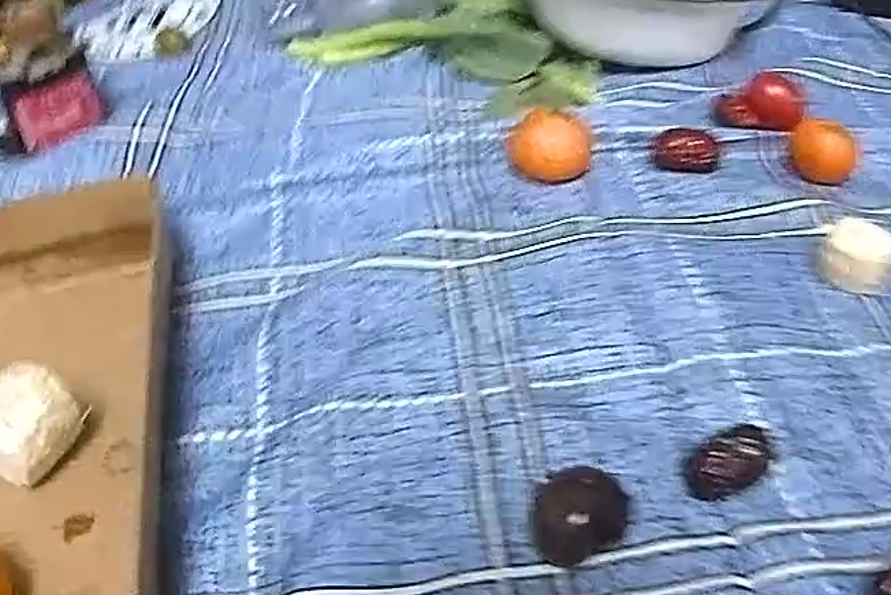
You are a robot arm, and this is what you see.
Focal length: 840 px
Input: In which direction, right or left, would the dark fruit at (582, 512) travel across the frame if it were brought toward the middle?
Output: Left
Input: If arms enter from the left and right edges of the photo and the nearer arm always does the grasp, should the left arm take the dark fruit at (582, 512)?
Output: No
